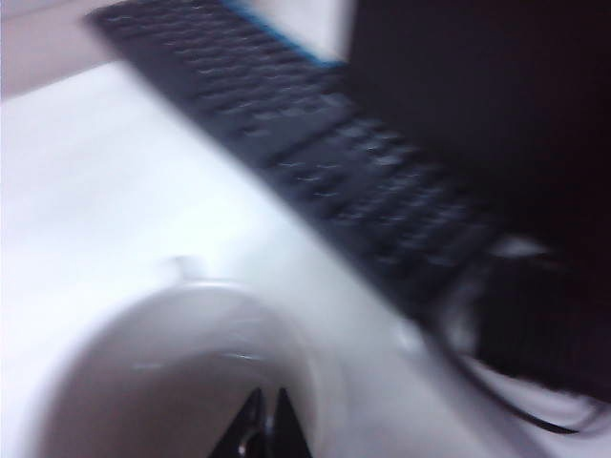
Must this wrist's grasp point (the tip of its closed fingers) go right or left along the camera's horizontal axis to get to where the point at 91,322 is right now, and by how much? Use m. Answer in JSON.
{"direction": "left", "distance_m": 0.123}

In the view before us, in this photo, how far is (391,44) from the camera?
0.223m

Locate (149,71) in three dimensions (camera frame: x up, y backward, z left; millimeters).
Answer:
(134, -375, 139)

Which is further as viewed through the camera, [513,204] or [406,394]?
[406,394]

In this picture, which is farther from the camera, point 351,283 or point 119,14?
point 119,14

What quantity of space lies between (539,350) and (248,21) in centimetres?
37.7

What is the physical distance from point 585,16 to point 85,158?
331 millimetres

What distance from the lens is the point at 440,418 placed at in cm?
23.8

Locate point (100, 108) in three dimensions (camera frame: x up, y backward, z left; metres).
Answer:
(0.103, -0.376, 0.181)

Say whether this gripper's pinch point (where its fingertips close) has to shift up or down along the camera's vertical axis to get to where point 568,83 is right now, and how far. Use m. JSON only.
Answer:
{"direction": "up", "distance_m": 0.090}

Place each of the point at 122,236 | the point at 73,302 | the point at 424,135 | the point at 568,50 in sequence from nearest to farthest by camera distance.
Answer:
the point at 568,50, the point at 424,135, the point at 73,302, the point at 122,236

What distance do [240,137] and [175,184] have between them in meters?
0.060

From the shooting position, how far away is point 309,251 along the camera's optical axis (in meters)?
0.299

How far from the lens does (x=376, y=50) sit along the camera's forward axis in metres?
0.233

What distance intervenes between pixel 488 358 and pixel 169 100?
0.304m

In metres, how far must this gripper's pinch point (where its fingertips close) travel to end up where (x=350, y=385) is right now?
0.162

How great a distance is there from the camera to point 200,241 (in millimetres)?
299

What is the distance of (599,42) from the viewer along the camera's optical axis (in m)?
0.146

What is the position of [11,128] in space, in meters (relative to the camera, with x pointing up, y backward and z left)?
(0.081, -0.356, 0.245)

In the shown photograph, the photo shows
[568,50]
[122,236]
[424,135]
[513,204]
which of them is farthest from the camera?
[122,236]

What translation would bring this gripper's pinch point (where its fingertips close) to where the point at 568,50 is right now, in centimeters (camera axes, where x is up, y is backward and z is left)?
(10.0, -5.9, -10.1)

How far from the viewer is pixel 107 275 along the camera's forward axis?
0.281 metres

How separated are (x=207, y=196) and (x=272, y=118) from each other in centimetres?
8.0

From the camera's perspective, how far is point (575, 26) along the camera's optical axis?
0.149 metres

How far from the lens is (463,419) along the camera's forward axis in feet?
0.781

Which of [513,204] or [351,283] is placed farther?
[351,283]

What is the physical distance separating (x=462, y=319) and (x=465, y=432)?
0.064m
